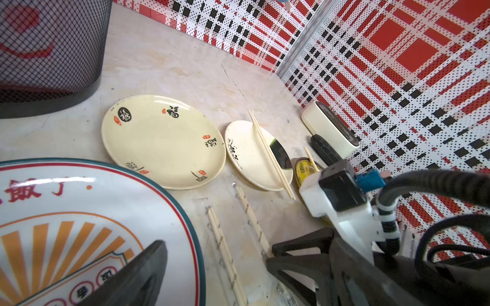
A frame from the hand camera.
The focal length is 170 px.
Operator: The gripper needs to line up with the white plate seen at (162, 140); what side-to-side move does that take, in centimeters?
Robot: 11 to the left
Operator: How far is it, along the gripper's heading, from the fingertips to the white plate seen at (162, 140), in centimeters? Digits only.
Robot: 15
